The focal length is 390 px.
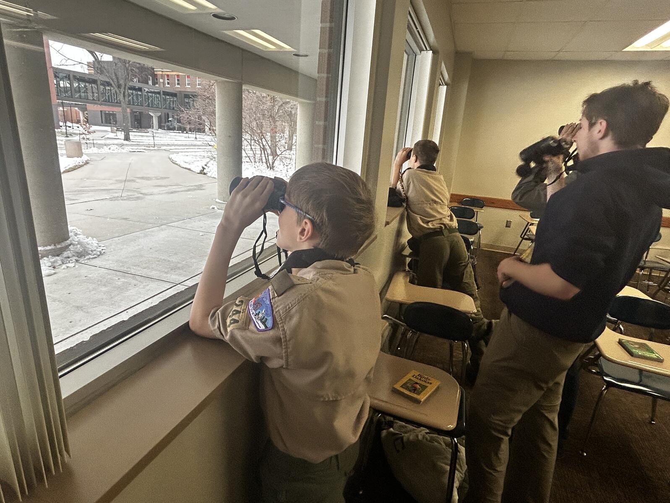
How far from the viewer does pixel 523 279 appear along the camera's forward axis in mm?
1266

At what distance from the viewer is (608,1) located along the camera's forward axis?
2957 mm

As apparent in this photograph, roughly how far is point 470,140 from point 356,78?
447 centimetres

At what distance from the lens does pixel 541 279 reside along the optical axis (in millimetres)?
1197

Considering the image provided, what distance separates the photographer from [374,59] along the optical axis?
5.47ft

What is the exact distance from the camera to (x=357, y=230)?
35.5 inches

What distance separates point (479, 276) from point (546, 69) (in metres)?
2.98

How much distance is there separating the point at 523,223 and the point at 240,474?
5721 mm

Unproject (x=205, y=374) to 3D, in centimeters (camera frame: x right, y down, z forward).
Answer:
(-28, 27, 84)

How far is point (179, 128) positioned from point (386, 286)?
6.78 ft

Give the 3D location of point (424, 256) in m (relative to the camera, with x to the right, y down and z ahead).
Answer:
(0.62, 0.04, 2.69)

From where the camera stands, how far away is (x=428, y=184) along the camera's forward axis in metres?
2.58

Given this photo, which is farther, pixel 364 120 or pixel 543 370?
pixel 364 120

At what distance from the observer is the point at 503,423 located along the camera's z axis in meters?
1.40

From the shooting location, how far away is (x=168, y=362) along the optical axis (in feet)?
2.85

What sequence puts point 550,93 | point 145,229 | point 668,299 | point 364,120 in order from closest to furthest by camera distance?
point 145,229 < point 364,120 < point 668,299 < point 550,93

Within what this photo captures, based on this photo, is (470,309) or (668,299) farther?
(668,299)

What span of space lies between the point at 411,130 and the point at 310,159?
7.14ft

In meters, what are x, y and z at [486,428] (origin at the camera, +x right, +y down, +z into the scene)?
(0.56, 0.65, 1.43)

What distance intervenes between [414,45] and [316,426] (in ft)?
9.88

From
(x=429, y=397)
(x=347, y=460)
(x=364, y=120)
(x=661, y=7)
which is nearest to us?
(x=347, y=460)

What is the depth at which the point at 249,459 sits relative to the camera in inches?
42.7

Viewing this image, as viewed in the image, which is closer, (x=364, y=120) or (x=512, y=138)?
(x=364, y=120)
